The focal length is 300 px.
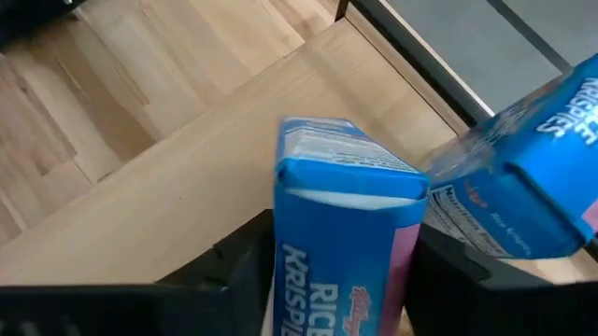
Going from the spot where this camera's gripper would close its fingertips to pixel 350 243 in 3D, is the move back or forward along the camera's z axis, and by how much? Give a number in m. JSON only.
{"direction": "back", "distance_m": 0.041}

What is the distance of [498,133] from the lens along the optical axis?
12.2 centimetres

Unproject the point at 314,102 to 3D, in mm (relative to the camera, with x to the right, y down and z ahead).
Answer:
(8, -51, 231)

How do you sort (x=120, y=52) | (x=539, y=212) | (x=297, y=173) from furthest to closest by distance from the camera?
(x=120, y=52)
(x=539, y=212)
(x=297, y=173)

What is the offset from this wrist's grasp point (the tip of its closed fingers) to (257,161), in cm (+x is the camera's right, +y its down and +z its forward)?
(-4.4, -2.4, 11.0)

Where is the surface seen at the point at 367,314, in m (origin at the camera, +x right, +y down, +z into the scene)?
(0.016, 0.036, 0.075)

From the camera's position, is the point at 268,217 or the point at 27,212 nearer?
the point at 268,217

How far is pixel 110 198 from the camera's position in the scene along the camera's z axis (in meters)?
0.199

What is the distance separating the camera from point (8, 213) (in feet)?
1.058

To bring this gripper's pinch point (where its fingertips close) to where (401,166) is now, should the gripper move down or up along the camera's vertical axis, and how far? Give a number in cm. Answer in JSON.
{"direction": "up", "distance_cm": 1.9}

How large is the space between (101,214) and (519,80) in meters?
1.753

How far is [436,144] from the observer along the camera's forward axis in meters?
0.230

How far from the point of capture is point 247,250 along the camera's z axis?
7.2cm

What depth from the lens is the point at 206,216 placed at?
8.14 inches

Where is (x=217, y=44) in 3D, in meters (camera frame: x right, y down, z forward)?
(-0.113, -0.163, 0.395)

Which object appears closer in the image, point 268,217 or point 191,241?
point 268,217

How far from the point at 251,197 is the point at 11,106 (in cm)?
34.8

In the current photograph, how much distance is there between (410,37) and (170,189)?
0.209 m

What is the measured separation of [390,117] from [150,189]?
7.12 inches

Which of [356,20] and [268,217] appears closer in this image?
[268,217]

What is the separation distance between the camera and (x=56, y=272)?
0.187 metres

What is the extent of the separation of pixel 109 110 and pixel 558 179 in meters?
0.418

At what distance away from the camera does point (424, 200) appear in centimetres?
7.1

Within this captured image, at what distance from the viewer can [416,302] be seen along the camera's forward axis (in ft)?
0.267

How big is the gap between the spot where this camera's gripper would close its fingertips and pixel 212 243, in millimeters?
123

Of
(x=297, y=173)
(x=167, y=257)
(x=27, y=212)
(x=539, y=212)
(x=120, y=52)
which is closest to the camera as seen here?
(x=297, y=173)

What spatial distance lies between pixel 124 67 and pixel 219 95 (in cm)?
12.4
